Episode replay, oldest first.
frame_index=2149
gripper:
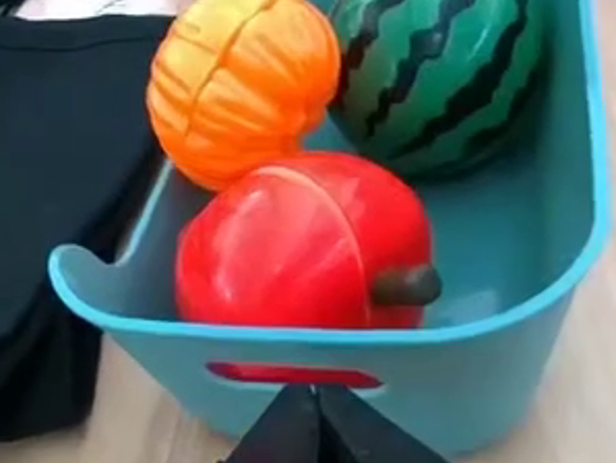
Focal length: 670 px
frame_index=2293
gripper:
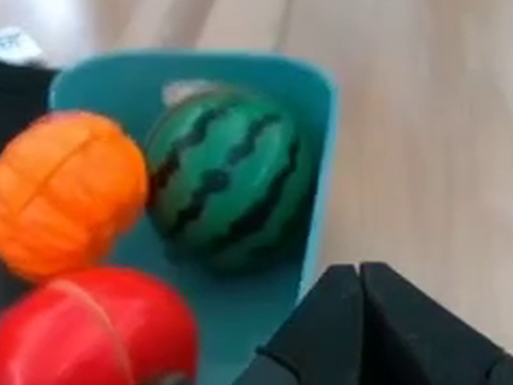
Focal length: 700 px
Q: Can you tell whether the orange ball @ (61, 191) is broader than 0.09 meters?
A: No
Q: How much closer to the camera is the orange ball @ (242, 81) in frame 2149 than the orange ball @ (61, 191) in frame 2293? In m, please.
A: 0.04
